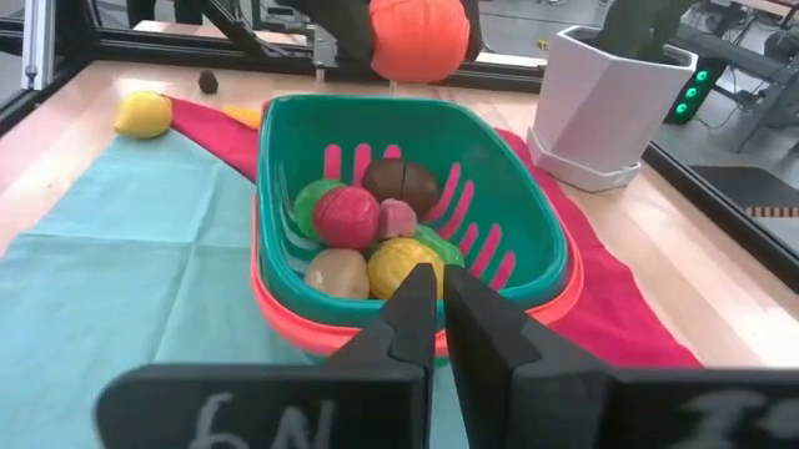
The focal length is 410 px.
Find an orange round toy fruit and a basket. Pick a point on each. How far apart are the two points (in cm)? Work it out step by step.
Orange round toy fruit: pixel (420, 26), depth ≈ 18.6 cm
Basket: pixel (326, 131), depth ≈ 34.0 cm
Offset across the image ≈ 7.2 cm
Depth offset = 34.0 − 18.6 = 15.4 cm
Distance = √(offset across the image² + depth offset²) = √(7.2² + 15.4²) = 17.0 cm
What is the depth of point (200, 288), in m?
0.272
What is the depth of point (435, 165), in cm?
35.8
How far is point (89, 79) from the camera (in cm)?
49.4
